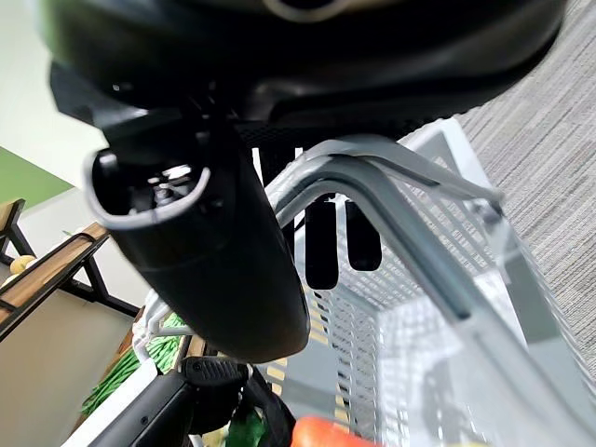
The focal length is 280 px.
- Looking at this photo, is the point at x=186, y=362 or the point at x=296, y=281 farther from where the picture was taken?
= point at x=186, y=362
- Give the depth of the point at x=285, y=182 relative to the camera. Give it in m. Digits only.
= 0.083
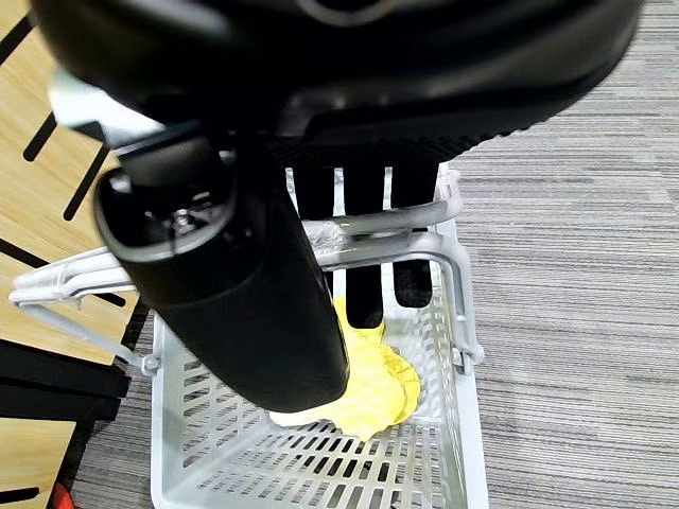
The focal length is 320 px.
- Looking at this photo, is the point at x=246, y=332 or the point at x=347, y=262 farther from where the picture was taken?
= point at x=347, y=262
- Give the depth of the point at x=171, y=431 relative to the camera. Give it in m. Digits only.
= 0.293
